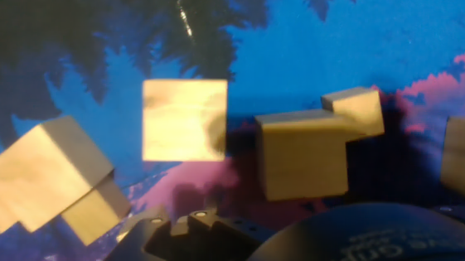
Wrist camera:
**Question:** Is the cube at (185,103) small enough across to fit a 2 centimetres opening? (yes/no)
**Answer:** No

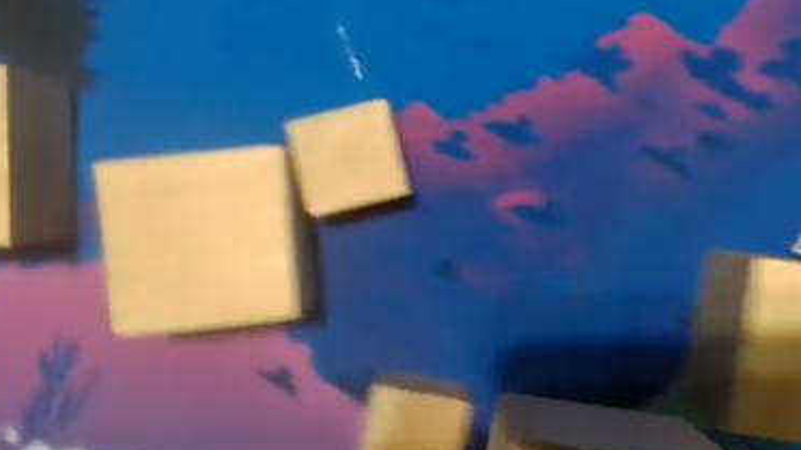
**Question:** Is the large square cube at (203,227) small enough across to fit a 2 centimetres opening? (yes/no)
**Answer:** No

